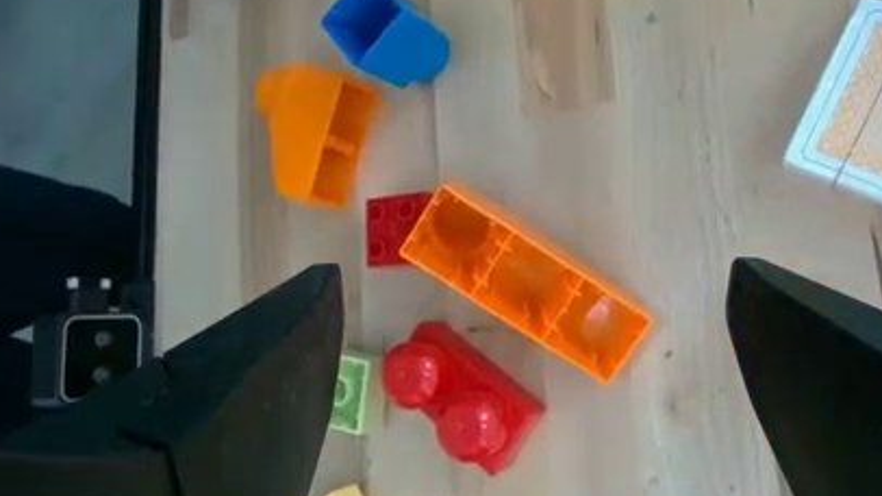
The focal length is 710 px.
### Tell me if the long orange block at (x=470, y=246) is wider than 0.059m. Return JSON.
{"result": false}

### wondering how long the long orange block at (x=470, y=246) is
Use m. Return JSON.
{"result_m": 0.094}

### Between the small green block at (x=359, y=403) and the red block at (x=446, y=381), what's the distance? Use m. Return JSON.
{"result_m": 0.050}

